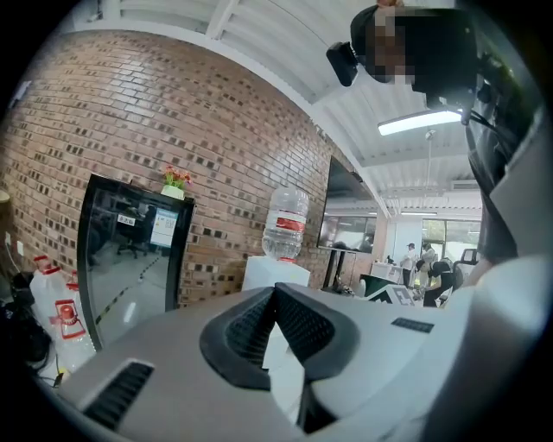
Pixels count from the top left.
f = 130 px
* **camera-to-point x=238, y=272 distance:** 105 cm
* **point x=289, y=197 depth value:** 86 cm
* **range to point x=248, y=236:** 109 cm
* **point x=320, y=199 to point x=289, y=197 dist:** 97 cm
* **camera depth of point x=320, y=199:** 169 cm
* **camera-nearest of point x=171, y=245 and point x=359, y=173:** point x=171, y=245
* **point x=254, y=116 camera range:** 105 cm
